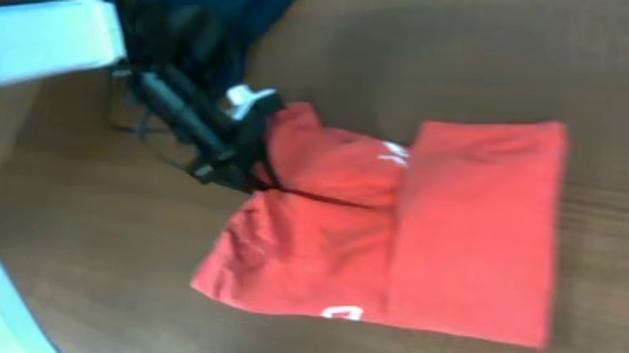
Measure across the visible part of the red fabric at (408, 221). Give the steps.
Actual span ~ 34.1 cm
Endpoints: (244, 205), (554, 236)
Apparent span = sqrt((554 - 244)**2 + (236 - 205)**2) = 312 px
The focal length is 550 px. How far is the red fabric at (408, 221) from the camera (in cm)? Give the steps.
Distance = focal length * actual span / apparent span = 550 * 34.1 / 312 = 60.1 cm
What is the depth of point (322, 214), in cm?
61.1
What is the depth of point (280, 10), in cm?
81.9
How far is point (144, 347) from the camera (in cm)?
68.1
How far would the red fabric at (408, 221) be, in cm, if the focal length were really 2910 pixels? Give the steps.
Distance = focal length * actual span / apparent span = 2910 * 34.1 / 312 = 318.0 cm
